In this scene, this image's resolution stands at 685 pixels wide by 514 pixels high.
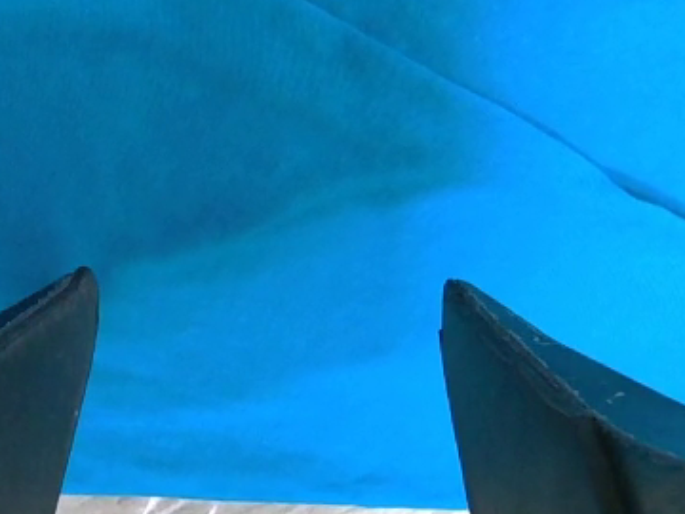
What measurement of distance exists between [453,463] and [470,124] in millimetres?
124

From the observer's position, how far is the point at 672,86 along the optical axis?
195 mm

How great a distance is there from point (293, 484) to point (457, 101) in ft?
0.401

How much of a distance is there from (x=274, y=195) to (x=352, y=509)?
126 mm

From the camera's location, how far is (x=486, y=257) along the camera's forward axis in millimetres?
204

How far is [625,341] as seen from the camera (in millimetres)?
251

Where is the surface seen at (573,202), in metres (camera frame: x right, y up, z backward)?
(0.062, 0.015, -0.205)

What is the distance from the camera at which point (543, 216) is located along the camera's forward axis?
20.3 centimetres

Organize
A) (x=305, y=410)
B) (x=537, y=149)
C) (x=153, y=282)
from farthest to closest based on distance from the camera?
(x=305, y=410)
(x=537, y=149)
(x=153, y=282)

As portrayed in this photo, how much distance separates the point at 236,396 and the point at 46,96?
9.5 centimetres

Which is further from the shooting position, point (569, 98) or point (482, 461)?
point (569, 98)

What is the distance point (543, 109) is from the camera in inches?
7.19

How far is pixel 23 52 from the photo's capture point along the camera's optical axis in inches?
4.97

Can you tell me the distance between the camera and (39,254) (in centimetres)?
15.0

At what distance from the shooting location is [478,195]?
0.189m

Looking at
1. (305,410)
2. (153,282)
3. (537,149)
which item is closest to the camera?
(153,282)

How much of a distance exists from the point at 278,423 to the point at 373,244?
0.195 ft

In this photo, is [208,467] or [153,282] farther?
[208,467]

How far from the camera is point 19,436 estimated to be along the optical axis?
0.109m

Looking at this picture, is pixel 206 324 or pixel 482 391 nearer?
pixel 482 391

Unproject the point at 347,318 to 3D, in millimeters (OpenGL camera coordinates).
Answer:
(1, -16, -196)

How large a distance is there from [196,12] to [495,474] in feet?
0.311

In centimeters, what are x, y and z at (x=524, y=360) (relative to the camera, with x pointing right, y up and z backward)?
(2.4, -1.4, -10.3)
